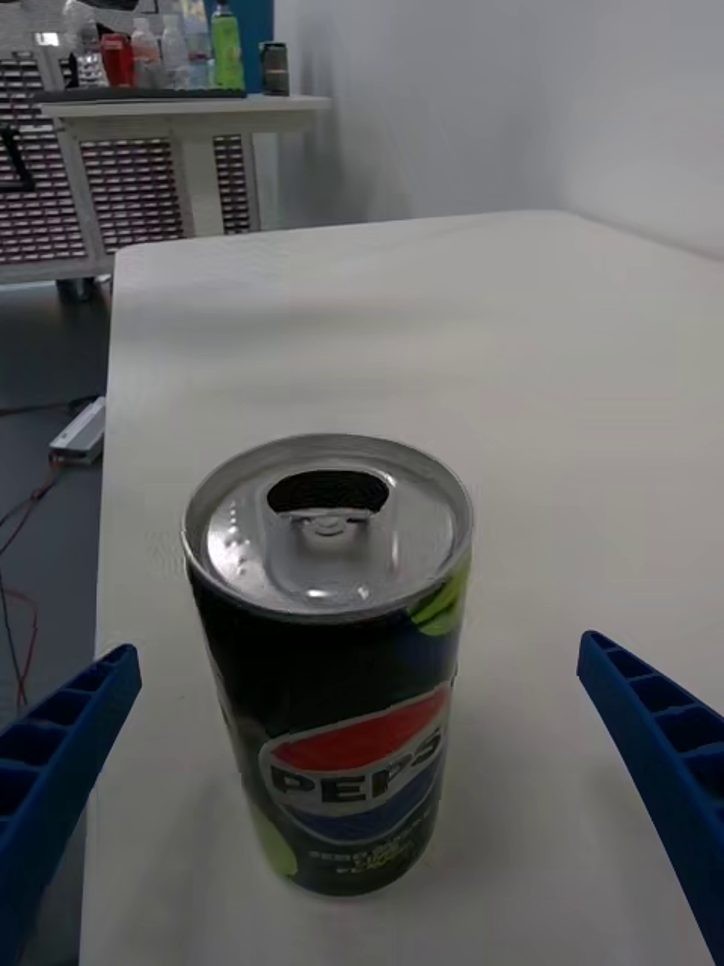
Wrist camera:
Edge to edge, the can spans 0.047 meters.
